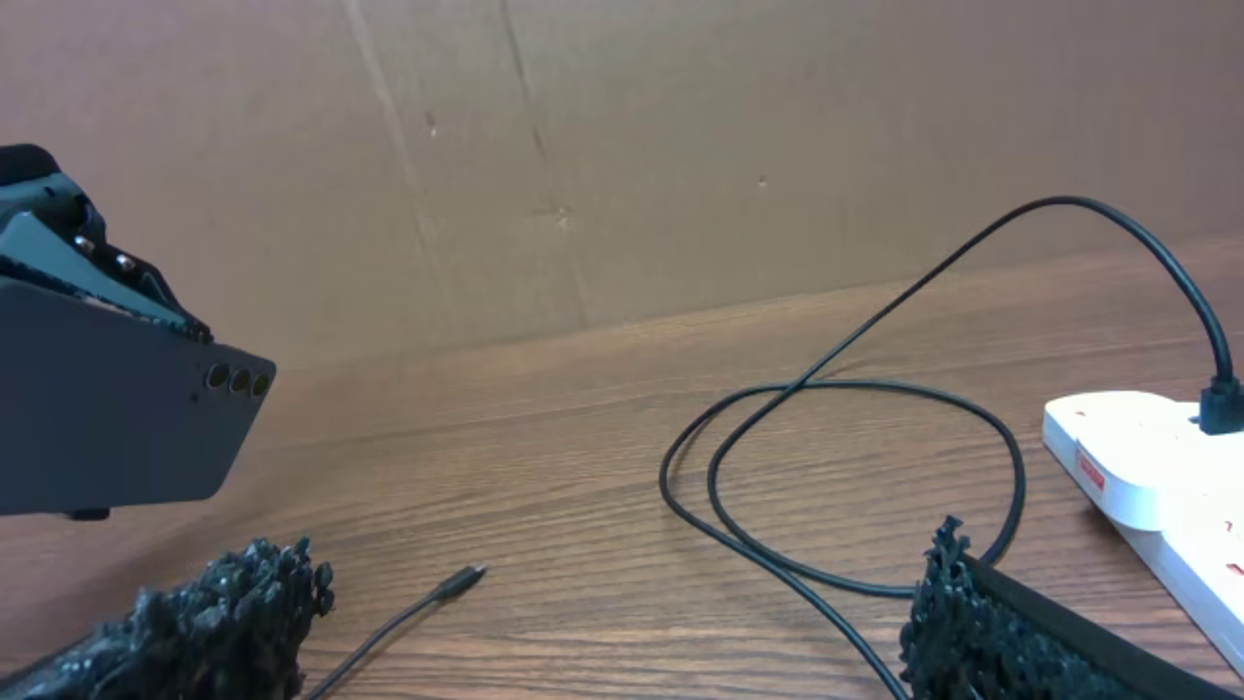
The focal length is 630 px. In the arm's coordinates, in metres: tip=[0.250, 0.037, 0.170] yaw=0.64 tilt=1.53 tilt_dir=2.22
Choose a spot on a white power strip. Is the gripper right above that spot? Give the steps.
White power strip: at (1155, 469)
Where the gripper would land: below the picture
Error right in the picture ≈ 0.197 m
Error up in the picture ≈ 0.139 m
Picture right, in the arm's axes = (cos(yaw), sin(yaw)) = (cos(0.64), sin(0.64)) = (0.802, 0.597)
Picture up, in the arm's axes = (-sin(yaw), cos(yaw)) = (-0.597, 0.802)
Move = error right × picture right + error up × picture up = 0.197 × (0.802, 0.597) + 0.139 × (-0.597, 0.802) = (0.075, 0.229) m
Target = tip + move = (0.250, 0.037) + (0.075, 0.229) = (0.325, 0.266) m
Distance to move = √(0.075² + 0.229²) = 0.241 m
Lined up (within 0.02 m)? 0.241 ≥ 0.02, so no
